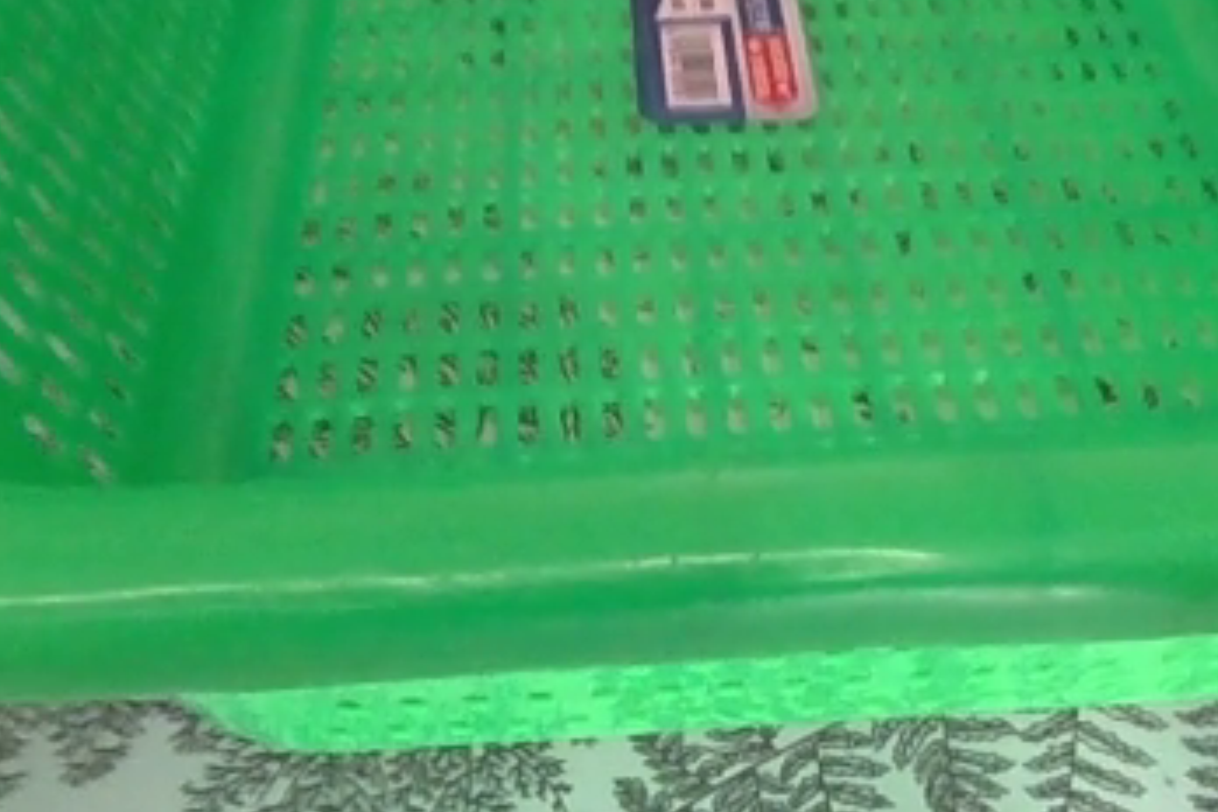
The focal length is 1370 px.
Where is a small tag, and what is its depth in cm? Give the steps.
Location: (719, 22)
Opposite edges: (635, 47), (802, 36)
Size in pixels = sqrt((802 - 635)^2 + (47 - 36)^2) = 167 px
Actual size: about 3.5 cm
Distance from the camera = focal length * actual size / size in pixels = 1370 * 3.5 / 167 = 28.7 cm
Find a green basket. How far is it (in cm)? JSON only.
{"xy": [113, 239], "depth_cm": 21.0}
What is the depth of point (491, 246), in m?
0.245
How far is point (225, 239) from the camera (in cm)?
24.1
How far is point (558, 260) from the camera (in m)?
0.243
